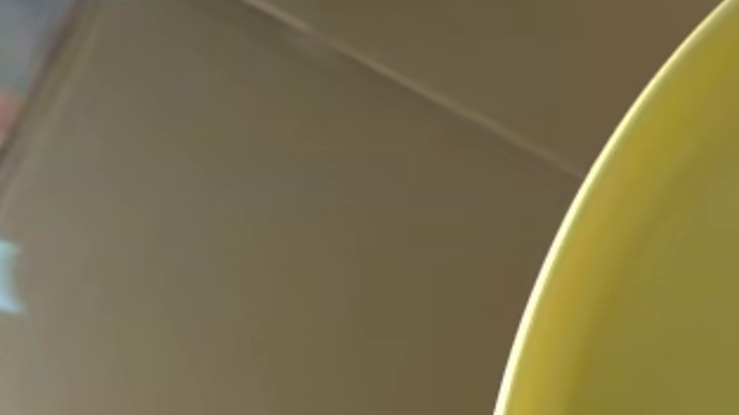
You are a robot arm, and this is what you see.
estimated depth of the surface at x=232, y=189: 626mm
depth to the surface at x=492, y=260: 609mm
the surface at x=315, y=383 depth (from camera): 617mm
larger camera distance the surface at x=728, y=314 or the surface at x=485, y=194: the surface at x=485, y=194
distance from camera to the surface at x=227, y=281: 624mm
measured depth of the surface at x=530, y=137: 608mm
